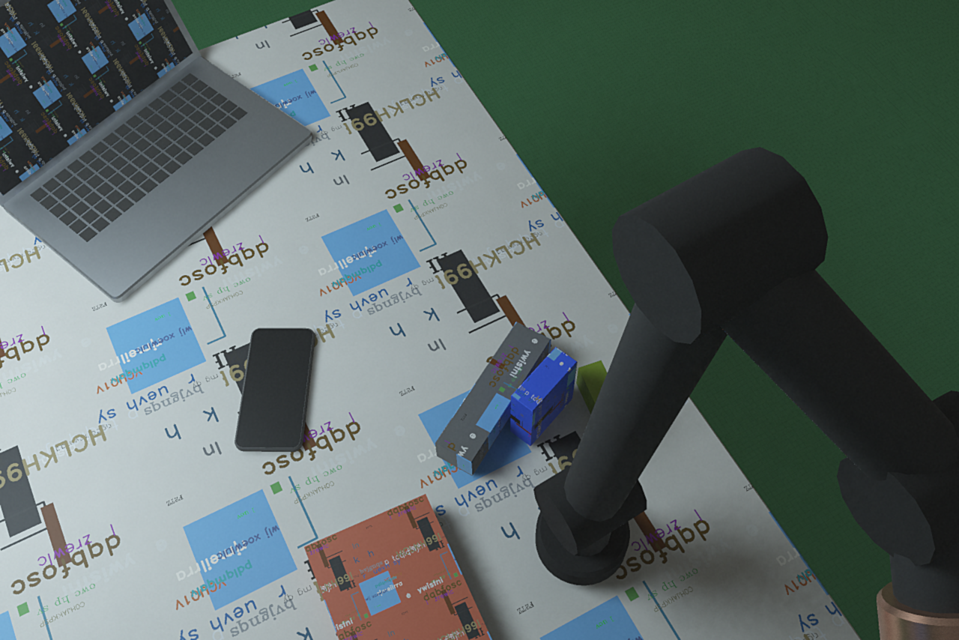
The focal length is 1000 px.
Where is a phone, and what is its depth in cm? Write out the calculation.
Position in the image: (276, 390)
Edge pixels: (243, 386), (308, 393)
Size in the image = √((308 − 243)² + (393 − 386)²) = 65 px
Actual size ≈ 7.3 cm
Distance = focal length × actual size / size in the image = 1000 × 7.3 / 65 = 112.3 cm
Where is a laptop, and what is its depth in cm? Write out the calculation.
Position in the image: (125, 135)
Edge pixels: (16, 220), (189, 34)
Size in the image = √((189 − 16)² + (220 − 34)²) = 254 px
Actual size ≈ 33.2 cm
Distance = focal length × actual size / size in the image = 1000 × 33.2 / 254 = 130.7 cm
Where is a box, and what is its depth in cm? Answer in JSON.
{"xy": [542, 396], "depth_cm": 100.2}
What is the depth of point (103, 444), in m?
1.078
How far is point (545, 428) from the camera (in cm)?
107.5
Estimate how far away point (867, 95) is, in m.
2.457
